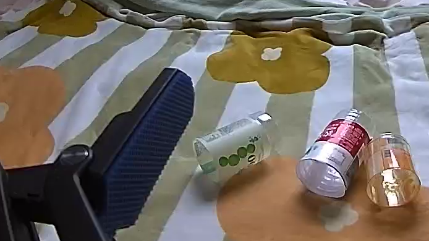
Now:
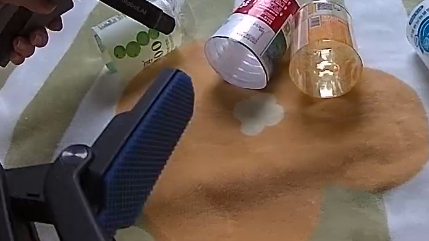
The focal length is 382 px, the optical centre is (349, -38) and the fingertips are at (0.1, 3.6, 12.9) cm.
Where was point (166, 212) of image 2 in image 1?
out of view
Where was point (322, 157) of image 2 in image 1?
out of view
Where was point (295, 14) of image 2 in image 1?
[367, 143]
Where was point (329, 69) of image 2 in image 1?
[391, 185]
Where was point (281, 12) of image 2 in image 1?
[357, 141]
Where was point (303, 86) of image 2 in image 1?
[375, 199]
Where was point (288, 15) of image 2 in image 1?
[362, 143]
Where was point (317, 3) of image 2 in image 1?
[386, 137]
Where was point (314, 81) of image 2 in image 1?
[383, 195]
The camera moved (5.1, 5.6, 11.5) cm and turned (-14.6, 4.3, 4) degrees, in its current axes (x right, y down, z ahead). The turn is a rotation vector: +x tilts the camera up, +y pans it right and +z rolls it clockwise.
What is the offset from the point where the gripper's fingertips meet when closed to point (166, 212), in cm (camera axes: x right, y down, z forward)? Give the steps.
In image 1: out of view, so can't triangulate
Depth by eye: about 20.1 cm
Right of the camera: about -12.8 cm
Down from the camera: about 17.5 cm
Offset = (right, down, depth) - fingertips = (-12.8, 17.5, 20.1) - (0.1, 3.6, 12.9) = (-12.9, 13.9, 7.2) cm
Between the fingers? no
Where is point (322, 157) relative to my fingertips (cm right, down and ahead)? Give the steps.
In image 1: out of view, so can't triangulate
Depth by eye: about 25.4 cm
Right of the camera: about -2.0 cm
Down from the camera: about 14.3 cm
Offset = (right, down, depth) - fingertips = (-2.0, 14.3, 25.4) - (0.1, 3.6, 12.9) = (-2.1, 10.7, 12.5) cm
Between the fingers? no
